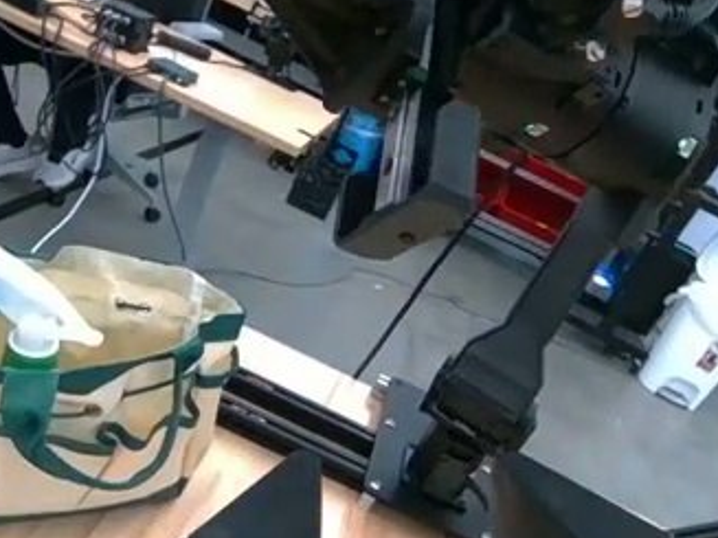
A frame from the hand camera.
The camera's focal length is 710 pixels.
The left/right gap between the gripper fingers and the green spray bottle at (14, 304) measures 0.194 meters left.
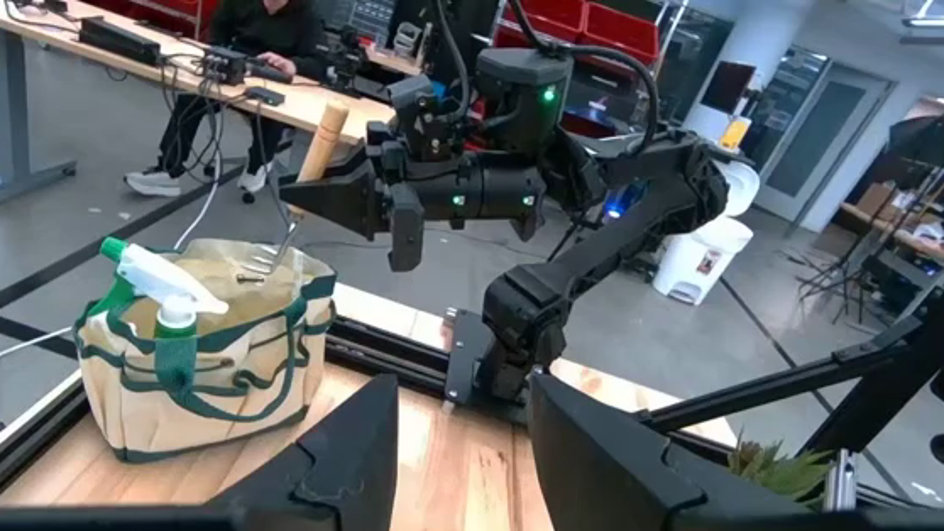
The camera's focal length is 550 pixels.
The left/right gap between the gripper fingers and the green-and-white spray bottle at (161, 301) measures 0.197 meters left.
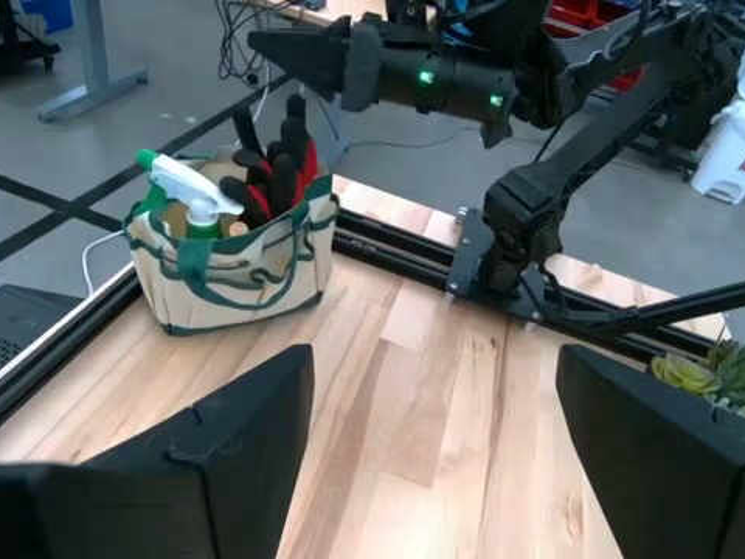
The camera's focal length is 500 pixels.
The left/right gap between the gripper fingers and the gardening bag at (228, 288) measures 0.156 meters left.
